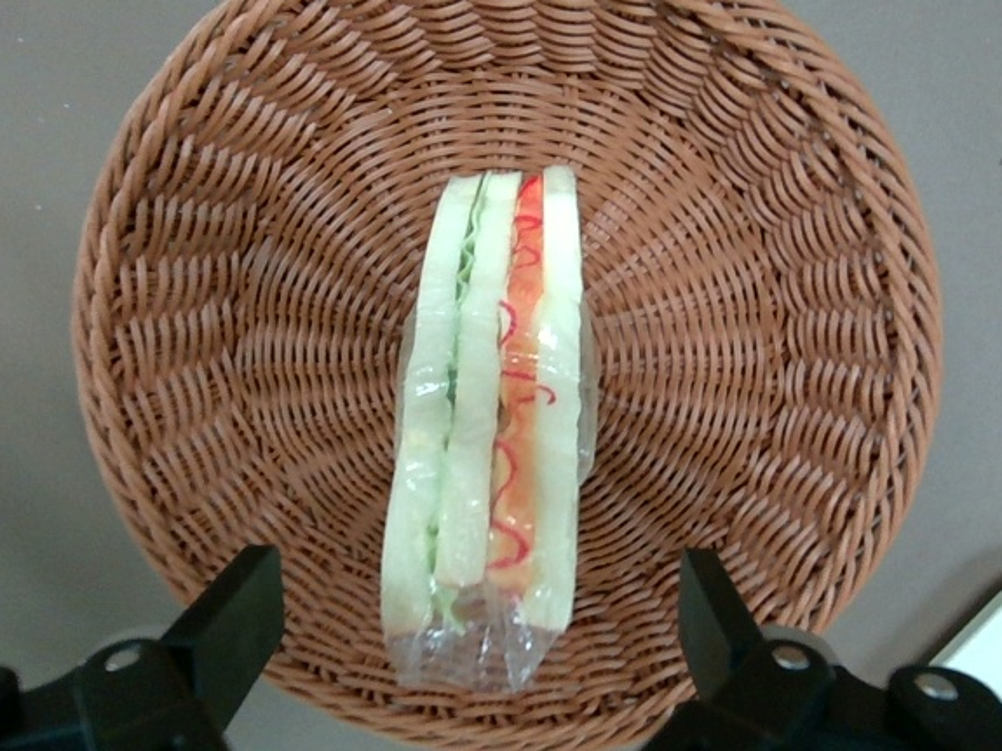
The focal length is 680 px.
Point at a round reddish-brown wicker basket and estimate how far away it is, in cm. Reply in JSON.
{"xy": [420, 49], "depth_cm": 24.0}
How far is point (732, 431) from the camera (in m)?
0.27
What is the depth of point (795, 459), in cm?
25.7
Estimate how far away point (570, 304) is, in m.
0.20
